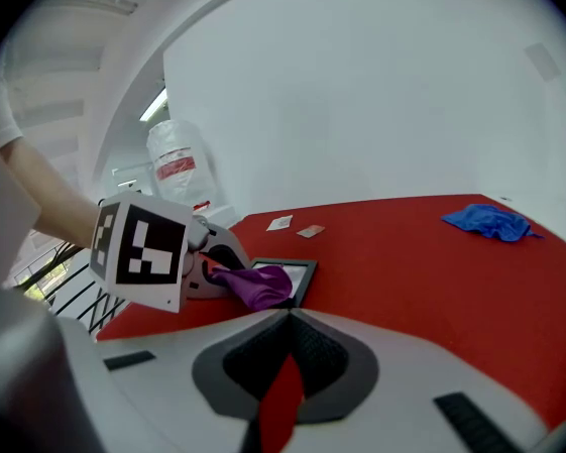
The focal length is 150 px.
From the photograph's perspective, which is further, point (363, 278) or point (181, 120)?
point (181, 120)

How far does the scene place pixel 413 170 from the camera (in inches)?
19.39

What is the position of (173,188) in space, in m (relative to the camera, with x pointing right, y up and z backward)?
(-0.482, 0.173, -0.584)

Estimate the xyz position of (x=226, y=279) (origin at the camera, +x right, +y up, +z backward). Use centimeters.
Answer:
(-7.9, -7.3, -19.7)

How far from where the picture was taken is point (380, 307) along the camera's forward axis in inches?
6.87

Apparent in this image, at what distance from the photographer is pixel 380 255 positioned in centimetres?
27.4

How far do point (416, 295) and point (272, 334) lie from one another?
22.4 cm

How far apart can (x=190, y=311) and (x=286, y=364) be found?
21.2cm

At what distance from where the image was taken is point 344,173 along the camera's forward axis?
0.600 meters

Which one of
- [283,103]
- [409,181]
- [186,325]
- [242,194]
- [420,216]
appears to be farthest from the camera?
[242,194]

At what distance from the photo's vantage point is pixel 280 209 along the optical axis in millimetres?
764

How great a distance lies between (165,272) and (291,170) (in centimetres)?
65.5

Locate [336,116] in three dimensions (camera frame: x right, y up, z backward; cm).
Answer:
(21.0, 44.4, -52.3)

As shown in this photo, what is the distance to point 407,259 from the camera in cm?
24.0

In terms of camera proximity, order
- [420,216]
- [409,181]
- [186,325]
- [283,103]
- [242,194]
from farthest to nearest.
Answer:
[242,194] > [283,103] > [409,181] > [420,216] > [186,325]

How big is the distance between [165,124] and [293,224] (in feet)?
2.349

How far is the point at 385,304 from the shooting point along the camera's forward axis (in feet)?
0.575

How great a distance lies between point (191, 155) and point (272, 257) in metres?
0.598

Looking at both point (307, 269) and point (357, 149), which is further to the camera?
point (357, 149)

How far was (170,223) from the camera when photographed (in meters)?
0.105

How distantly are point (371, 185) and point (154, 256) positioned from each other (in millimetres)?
703

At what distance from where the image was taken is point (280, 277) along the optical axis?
0.696ft

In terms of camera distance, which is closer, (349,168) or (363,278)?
(363,278)
